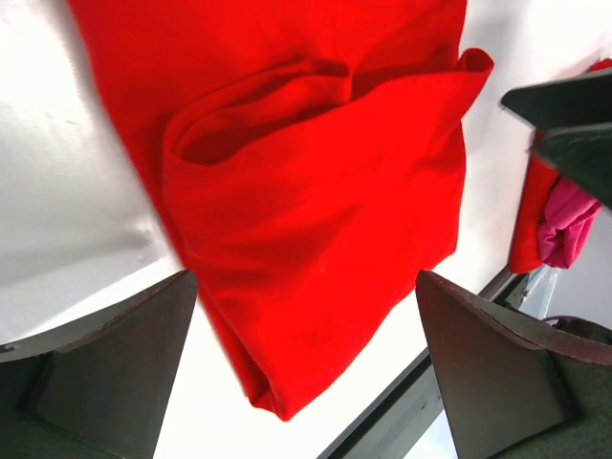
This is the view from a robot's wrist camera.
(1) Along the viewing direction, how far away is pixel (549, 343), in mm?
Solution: 76 mm
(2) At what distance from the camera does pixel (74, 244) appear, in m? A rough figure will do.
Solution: 0.13 m
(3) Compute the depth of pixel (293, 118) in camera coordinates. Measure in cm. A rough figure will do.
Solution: 15 cm
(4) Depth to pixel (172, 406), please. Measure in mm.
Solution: 192 mm
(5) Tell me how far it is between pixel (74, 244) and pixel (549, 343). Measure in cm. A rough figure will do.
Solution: 15 cm
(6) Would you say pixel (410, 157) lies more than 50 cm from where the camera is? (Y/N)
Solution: N
